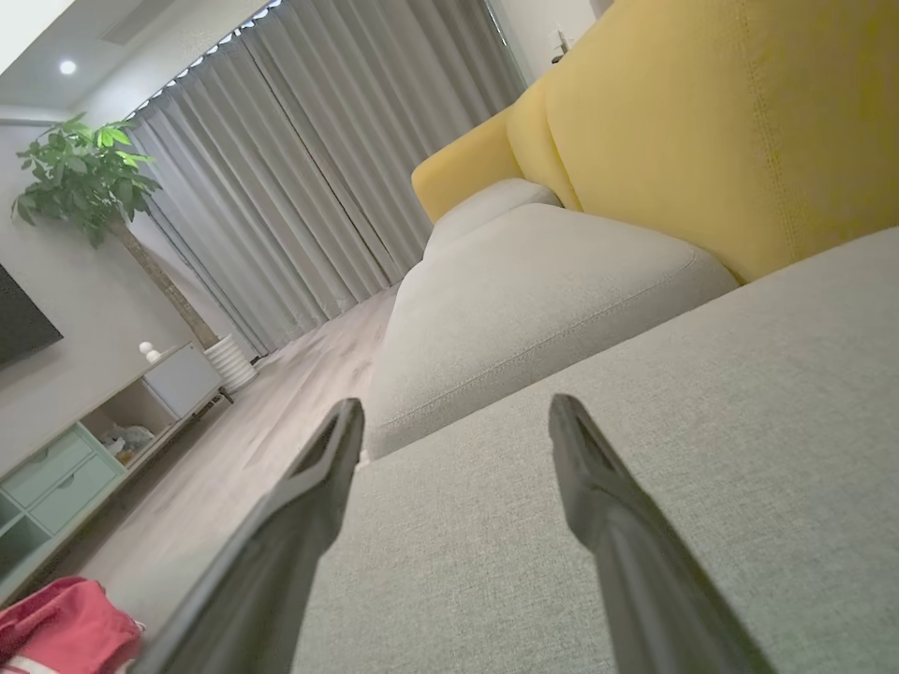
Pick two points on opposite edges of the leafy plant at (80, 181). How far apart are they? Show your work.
True size: about 74.1 cm
Edges: (23, 219), (128, 151)
Size in pixels = sqrt((128 - 23)^2 + (219 - 151)^2) = 125 px
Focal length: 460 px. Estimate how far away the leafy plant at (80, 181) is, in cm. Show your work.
Depth = focal length * true size / size in pixels = 460 * 74.1 / 125 = 272.7 cm
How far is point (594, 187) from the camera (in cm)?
118.8
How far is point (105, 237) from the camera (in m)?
3.05
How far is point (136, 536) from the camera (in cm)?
182.7
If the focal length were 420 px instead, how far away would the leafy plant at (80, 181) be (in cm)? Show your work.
Depth = focal length * true size / size in pixels = 420 * 74.1 / 125 = 249.0 cm
